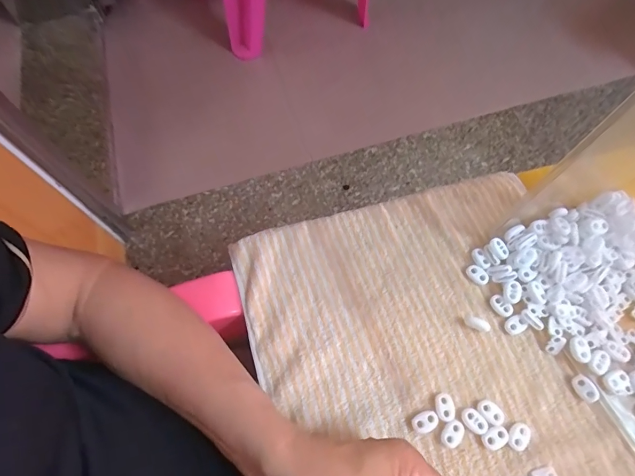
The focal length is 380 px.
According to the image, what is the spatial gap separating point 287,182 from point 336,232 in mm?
647

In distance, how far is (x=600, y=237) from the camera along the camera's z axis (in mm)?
364

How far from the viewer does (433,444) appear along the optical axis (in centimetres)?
32.2

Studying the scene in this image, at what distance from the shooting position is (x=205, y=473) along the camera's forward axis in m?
0.289

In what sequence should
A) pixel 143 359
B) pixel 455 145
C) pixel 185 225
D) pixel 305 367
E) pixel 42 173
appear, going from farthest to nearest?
pixel 455 145 > pixel 185 225 > pixel 42 173 > pixel 305 367 > pixel 143 359

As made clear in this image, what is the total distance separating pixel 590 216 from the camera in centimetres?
36.9

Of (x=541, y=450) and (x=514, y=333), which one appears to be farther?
(x=514, y=333)

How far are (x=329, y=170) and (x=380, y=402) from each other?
2.613 feet

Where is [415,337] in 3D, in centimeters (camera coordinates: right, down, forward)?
(9.1, 9.3, 35.8)

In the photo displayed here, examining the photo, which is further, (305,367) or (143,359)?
(305,367)

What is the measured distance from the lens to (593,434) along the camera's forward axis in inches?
12.61

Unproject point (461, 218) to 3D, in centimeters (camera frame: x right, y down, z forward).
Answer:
(15.3, -2.1, 40.7)

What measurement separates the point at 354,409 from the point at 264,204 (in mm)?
729

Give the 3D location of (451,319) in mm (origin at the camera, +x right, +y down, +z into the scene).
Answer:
(127, 77, 364)

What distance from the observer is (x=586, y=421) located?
325 mm

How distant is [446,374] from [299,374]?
5.18 inches

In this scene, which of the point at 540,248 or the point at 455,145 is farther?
the point at 455,145

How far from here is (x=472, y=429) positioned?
32.2cm

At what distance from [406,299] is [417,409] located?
98mm

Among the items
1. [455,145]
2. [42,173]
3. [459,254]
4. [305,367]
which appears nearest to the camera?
[305,367]

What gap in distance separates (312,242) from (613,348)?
290 mm

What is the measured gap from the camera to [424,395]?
1.107 feet

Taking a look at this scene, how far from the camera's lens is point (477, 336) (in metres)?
0.357
